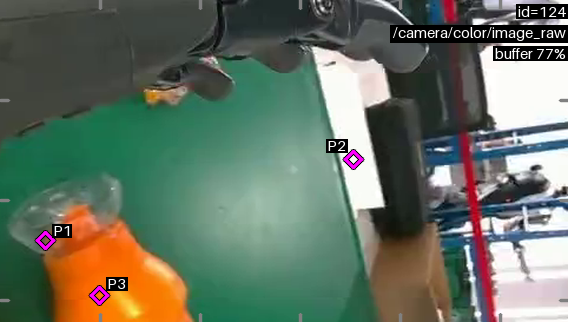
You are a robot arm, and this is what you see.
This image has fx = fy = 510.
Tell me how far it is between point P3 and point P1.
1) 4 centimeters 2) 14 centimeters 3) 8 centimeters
1
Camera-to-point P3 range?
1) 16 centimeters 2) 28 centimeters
2
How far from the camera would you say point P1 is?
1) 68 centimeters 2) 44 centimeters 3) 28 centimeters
3
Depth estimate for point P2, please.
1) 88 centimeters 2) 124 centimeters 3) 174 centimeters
1
